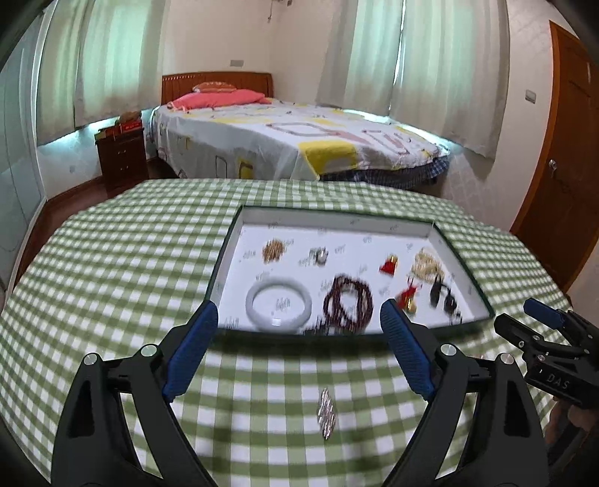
Q: If you measured straight from the surface at <323, 105> to the surface at <340, 401> with a ruler, what would you get (meters)?
A: 2.33m.
Q: Camera distance of the surface at <237, 75> (meters)?
A: 2.04m.
Q: Of the surface at <340, 401> and the surface at <323, 105>, which one is farther from the camera?
A: The surface at <323, 105>.
Q: How far is the surface at <237, 75> away from the surface at <201, 199> (meters)?
A: 2.49m.
Q: The surface at <264, 78> vs the surface at <423, 192>: is the first one farther from the camera? True or false?
A: True.
Q: What's the camera's distance to the surface at <489, 153> (meters)?
A: 1.08m.
